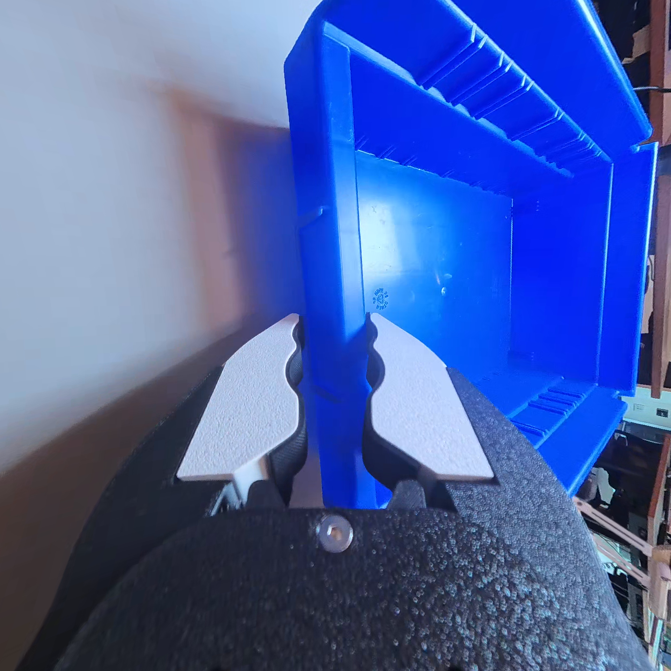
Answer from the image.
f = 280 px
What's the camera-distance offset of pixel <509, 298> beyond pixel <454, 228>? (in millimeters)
77 millimeters
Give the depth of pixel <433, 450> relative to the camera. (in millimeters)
68 millimeters
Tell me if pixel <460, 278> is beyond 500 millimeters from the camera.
no
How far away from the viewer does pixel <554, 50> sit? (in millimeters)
123 millimeters
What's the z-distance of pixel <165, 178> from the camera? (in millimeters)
117 millimeters
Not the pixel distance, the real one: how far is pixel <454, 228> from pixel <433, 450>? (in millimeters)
220 millimeters
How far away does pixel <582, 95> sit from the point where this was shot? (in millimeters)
156 millimeters
